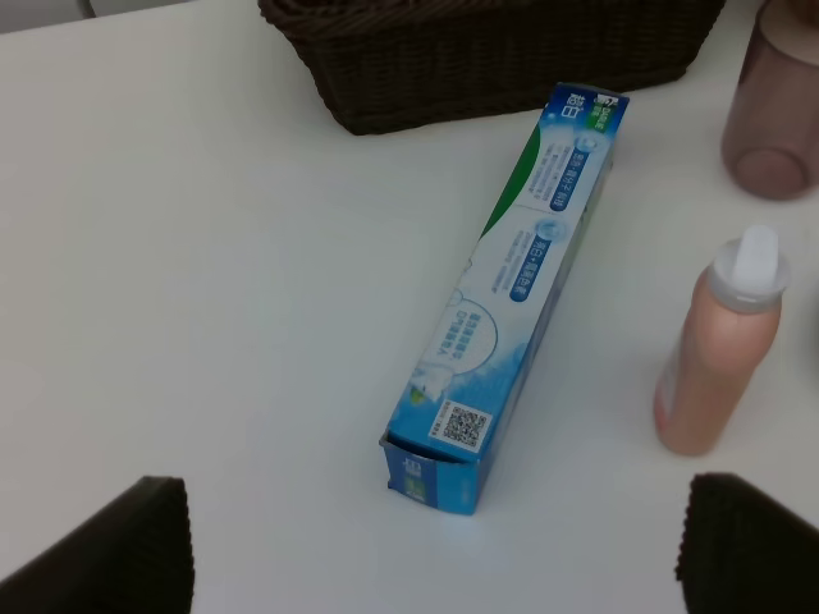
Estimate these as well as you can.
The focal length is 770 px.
(1) Is the toothpaste box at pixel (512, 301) right of the gripper or left of it?
Solution: right
(2) From the tips of the fingers, how far forward along the approach axis is the toothpaste box?
Solution: 22.0 centimeters
